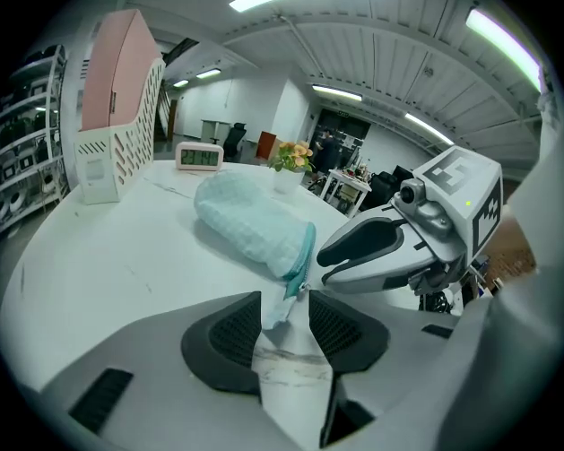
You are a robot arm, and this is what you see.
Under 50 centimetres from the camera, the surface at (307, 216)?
Yes

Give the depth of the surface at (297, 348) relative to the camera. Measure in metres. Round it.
0.09 metres

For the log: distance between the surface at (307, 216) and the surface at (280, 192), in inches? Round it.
5 inches

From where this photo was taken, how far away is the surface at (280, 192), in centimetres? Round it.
38 centimetres

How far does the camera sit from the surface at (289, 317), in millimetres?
112 millimetres

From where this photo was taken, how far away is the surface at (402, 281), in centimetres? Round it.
8 centimetres

